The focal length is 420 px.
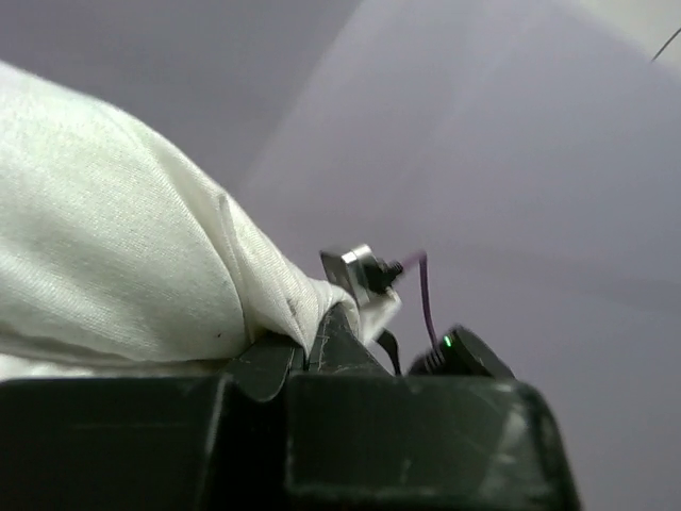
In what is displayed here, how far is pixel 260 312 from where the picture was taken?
104 mm

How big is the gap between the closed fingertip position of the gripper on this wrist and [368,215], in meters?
0.537

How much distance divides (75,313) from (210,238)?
0.122 feet

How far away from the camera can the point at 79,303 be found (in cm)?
10.2

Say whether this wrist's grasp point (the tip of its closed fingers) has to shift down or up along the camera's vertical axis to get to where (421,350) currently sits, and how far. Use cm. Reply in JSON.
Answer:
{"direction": "down", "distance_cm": 14.0}

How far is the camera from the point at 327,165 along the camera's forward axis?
67.2 centimetres

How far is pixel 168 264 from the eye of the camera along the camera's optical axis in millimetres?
104

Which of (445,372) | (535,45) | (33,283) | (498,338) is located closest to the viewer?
(33,283)

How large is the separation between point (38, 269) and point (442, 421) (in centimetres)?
10.4

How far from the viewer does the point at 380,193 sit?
66.1 cm

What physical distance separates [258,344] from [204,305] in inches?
0.73

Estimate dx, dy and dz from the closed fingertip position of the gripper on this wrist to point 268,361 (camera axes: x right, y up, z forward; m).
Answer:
(-0.008, -0.005, -0.062)

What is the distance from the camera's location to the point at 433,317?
68.5 centimetres

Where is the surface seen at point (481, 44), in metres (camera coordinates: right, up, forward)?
(0.204, 0.294, 0.566)

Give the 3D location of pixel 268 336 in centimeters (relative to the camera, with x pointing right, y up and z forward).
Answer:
(-1.6, -1.9, 10.3)

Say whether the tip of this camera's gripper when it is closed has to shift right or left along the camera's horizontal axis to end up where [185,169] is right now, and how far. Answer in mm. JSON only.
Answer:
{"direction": "left", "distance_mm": 32}

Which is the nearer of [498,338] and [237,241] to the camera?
[237,241]

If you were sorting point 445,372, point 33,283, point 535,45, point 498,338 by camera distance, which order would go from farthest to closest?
1. point 498,338
2. point 535,45
3. point 445,372
4. point 33,283

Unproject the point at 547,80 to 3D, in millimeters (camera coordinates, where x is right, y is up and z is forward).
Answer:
(289, 240, 555)

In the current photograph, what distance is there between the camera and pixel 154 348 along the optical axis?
11.0 cm

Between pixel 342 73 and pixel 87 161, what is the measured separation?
0.582m

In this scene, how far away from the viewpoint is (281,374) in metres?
0.080

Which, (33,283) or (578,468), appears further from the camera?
(578,468)

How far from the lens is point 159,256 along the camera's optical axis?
0.104 metres

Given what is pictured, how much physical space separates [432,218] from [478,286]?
0.417 ft

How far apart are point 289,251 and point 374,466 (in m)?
0.706

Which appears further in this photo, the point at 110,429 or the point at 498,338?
the point at 498,338
